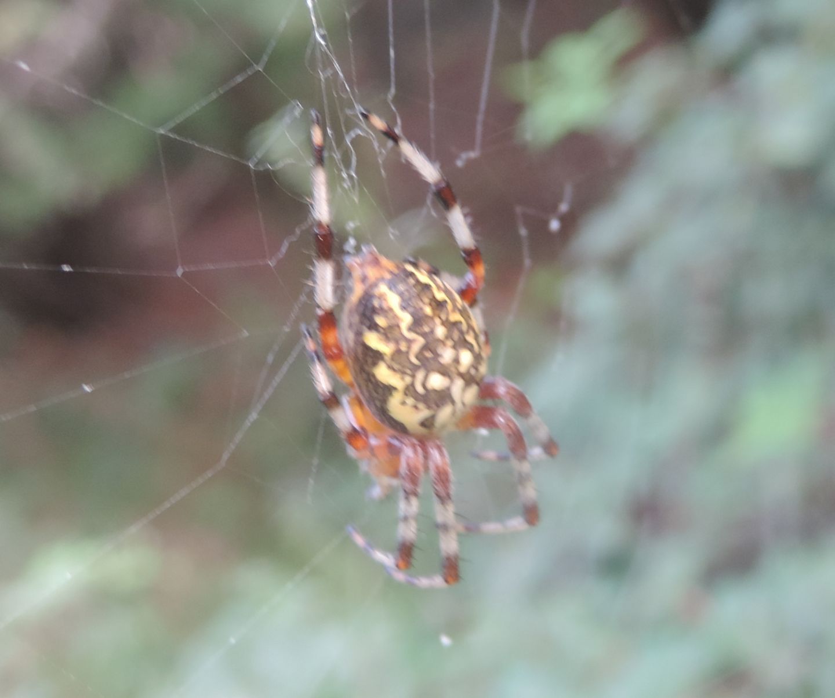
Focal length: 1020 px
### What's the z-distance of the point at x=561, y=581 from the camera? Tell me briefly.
Its depth is about 3.6 in.

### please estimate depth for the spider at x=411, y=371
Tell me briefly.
Its depth is about 2.9 in.

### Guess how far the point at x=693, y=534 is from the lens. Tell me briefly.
Roughly 3.4 in.

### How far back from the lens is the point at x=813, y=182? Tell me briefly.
3.3 in.

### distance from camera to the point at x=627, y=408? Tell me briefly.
I'd estimate 3.8 in.

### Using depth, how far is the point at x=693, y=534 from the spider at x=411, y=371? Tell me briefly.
The distance is about 1.2 in.

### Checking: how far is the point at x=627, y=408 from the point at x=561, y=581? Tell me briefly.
That's roughly 0.7 in.

